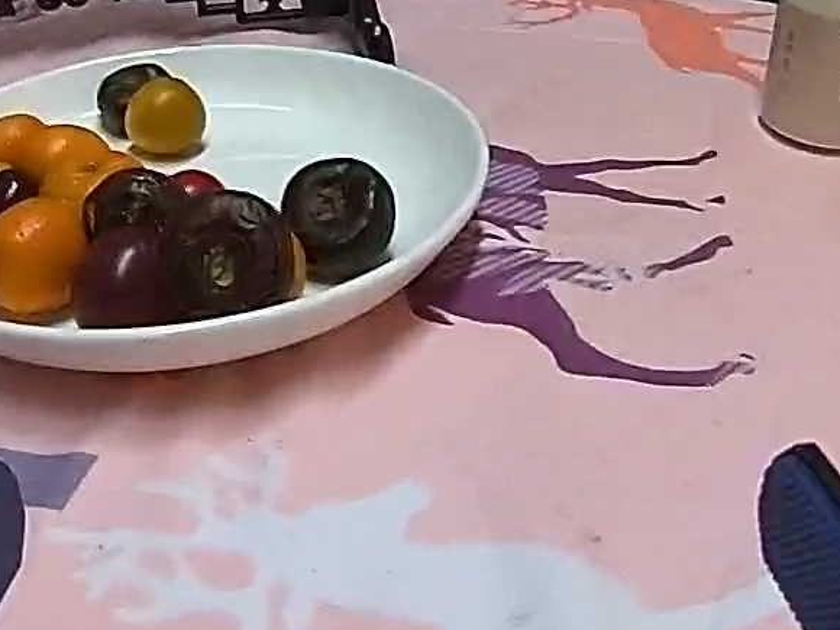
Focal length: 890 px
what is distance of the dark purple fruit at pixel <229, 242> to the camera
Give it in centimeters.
approximately 25.4 centimeters
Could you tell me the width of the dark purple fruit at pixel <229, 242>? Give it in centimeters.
approximately 3.7 centimeters
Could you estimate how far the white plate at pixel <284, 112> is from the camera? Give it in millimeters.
approximately 435 millimeters
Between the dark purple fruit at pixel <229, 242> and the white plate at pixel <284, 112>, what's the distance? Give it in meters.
approximately 0.189 meters
